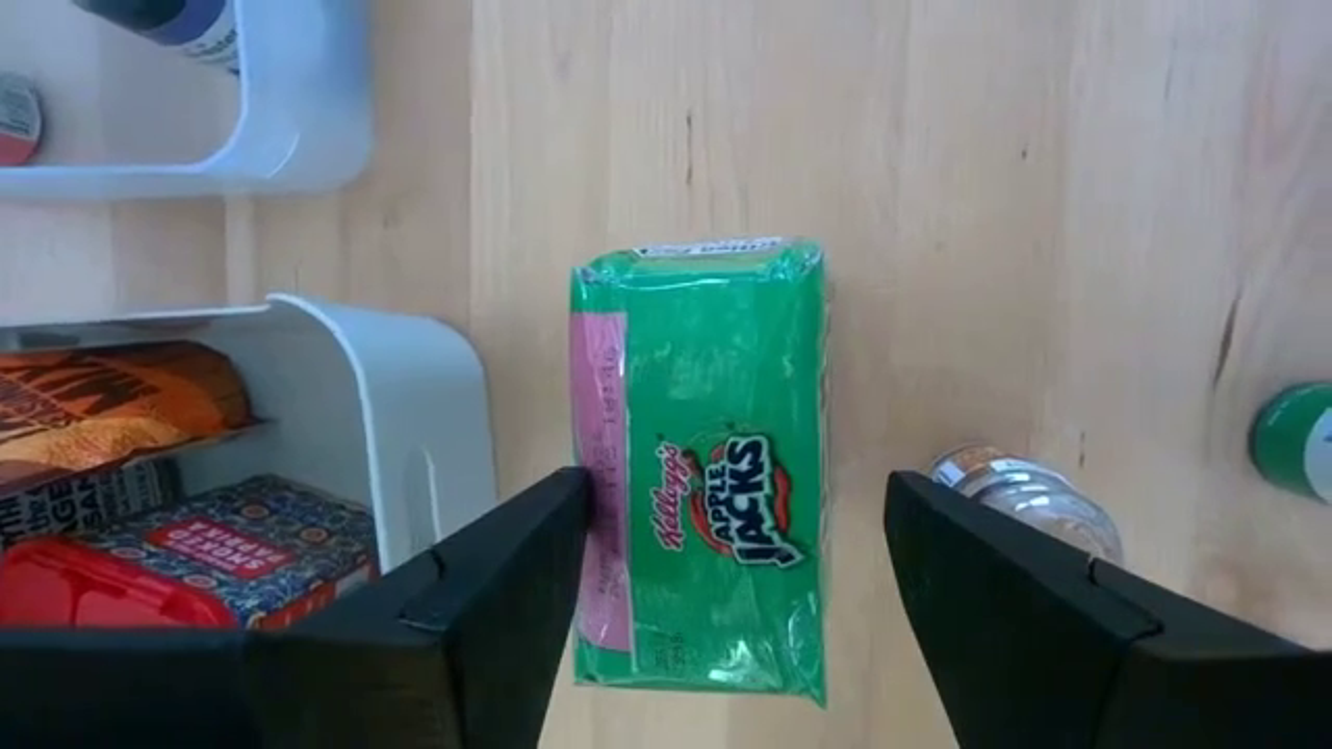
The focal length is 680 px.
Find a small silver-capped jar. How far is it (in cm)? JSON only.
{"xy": [1025, 496], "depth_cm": 16.8}
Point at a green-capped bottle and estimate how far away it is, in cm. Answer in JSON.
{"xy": [1299, 440], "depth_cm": 18.4}
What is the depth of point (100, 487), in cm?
21.9
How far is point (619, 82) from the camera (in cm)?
21.6
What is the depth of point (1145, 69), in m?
0.195
